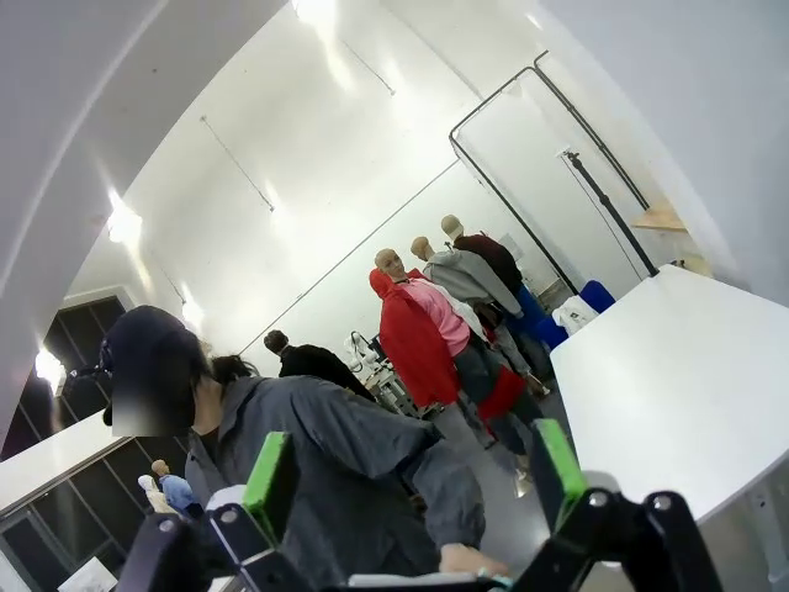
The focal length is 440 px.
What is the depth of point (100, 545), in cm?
456.9
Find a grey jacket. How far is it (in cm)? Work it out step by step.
Pixel: (456, 270)
Opposite edges: (436, 254), (518, 313)
Span in pixels = sqrt((518 - 436)^2 + (313 - 254)^2) = 101 px
Real span ≈ 79.4 cm
Distance from the camera = focal length * real span / span in pixels = 440 * 79.4 / 101 = 345.9 cm
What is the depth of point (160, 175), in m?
5.388
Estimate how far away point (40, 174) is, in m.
1.392
